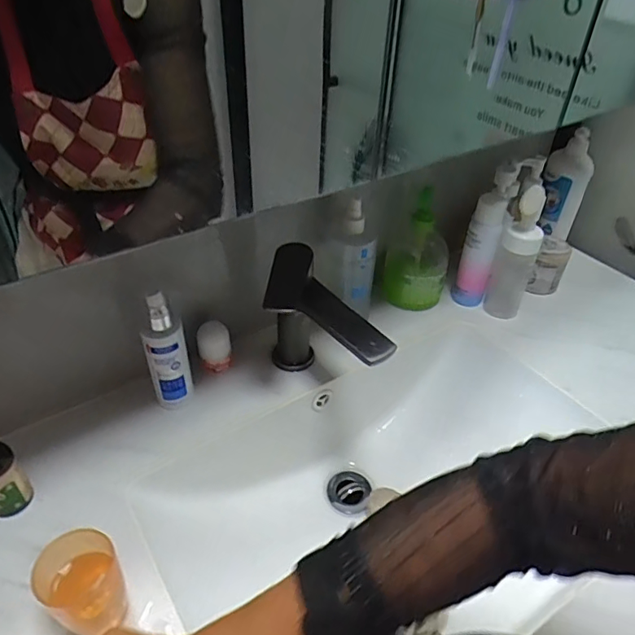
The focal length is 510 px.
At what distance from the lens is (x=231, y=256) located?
64.5cm

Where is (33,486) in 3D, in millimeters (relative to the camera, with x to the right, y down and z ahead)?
(-273, 163, 493)

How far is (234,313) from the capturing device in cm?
64.2

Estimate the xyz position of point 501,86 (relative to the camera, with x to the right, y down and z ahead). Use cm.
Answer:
(30.7, -38.6, 85.7)

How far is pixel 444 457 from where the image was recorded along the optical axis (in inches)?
27.09

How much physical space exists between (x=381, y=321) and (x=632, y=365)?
1.066 feet

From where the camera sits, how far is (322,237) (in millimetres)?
652

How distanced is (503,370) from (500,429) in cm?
7.8

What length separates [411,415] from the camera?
0.700 m

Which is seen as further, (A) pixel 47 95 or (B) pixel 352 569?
(A) pixel 47 95

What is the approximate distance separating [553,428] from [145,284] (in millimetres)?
530

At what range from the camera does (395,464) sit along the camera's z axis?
2.272 feet

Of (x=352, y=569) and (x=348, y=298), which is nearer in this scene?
(x=352, y=569)

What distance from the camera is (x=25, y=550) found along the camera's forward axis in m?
0.452

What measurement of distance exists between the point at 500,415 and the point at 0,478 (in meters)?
0.564

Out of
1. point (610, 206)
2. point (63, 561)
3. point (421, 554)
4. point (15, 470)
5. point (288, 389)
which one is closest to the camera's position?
point (421, 554)

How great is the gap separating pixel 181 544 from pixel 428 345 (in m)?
0.385

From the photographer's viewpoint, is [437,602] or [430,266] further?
[430,266]

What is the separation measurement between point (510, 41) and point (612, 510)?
0.779 m

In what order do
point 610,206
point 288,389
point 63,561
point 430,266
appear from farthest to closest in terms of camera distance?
point 610,206 → point 430,266 → point 288,389 → point 63,561

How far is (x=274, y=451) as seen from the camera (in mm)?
610

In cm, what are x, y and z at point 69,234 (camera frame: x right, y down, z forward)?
(-38.8, -12.9, 80.2)

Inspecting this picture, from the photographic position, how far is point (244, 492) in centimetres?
58.6
